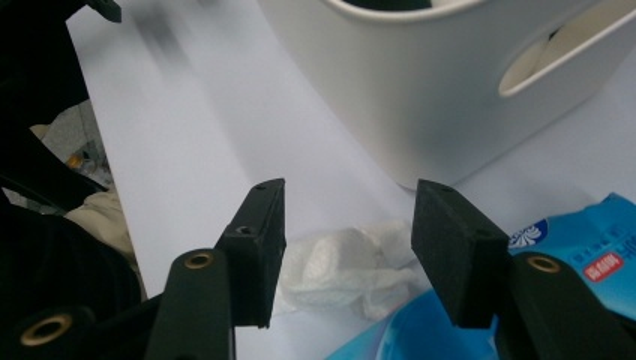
Give the depth of pixel [0, 177] relative to the camera. (in m) Tell me briefly.
Answer:
The photo places pixel [0, 177] at a depth of 0.519 metres.
From the camera, how far is pixel [554, 93], in m? Tell me briefly.
Answer:
Pixel [554, 93] lies at roughly 0.167 metres from the camera.
Report the depth difference of pixel [434, 323] with respect to pixel [453, 36]. (in m) Answer in a sentence.
Answer:
Measured from the camera, pixel [434, 323] sits behind pixel [453, 36] by 0.034 metres.
Find the real distance, not the image one, between pixel [425, 240] and pixel [218, 17]. (in m) Tell me briefly.
Answer:
Straight-line distance, pixel [425, 240] to pixel [218, 17]: 0.397 metres.
